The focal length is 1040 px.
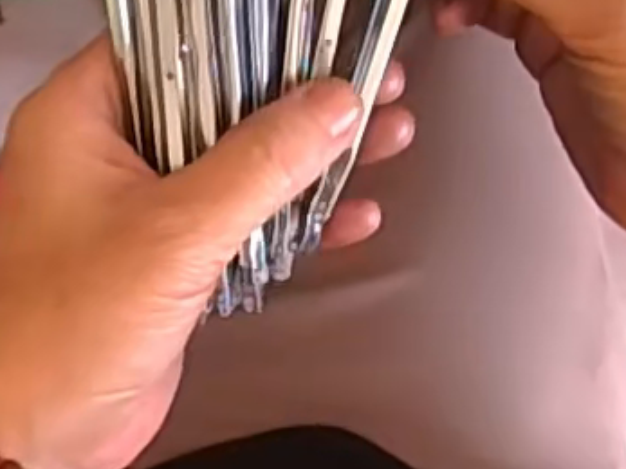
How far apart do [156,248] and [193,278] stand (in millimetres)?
11

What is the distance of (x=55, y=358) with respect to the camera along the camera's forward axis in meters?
0.23

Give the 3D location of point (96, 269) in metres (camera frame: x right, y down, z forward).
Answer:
(-0.047, 0.007, 0.229)

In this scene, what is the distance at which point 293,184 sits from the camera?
24.0 centimetres

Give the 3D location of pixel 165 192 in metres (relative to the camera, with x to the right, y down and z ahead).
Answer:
(-0.034, -0.010, 0.238)

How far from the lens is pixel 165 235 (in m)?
0.23

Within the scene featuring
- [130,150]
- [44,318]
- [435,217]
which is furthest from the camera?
[435,217]

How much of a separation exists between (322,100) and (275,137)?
0.02m

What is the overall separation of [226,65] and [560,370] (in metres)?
0.22

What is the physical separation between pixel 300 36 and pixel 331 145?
0.095 feet

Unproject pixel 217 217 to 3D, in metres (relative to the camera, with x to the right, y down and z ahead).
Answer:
(-0.021, -0.004, 0.232)

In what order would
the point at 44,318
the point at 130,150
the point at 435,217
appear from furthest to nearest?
1. the point at 435,217
2. the point at 130,150
3. the point at 44,318

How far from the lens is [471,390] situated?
1.333ft

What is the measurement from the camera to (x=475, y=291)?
0.41m

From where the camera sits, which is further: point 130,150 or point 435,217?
point 435,217

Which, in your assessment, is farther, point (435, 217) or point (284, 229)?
point (435, 217)

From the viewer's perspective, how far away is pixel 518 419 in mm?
406

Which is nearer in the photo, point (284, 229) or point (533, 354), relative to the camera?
point (284, 229)

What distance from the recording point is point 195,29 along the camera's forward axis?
0.24 m

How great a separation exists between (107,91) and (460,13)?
3.66 inches

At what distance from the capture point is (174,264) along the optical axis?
23.0 centimetres

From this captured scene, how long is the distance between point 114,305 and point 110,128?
4.5 centimetres

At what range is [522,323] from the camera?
1.345 feet
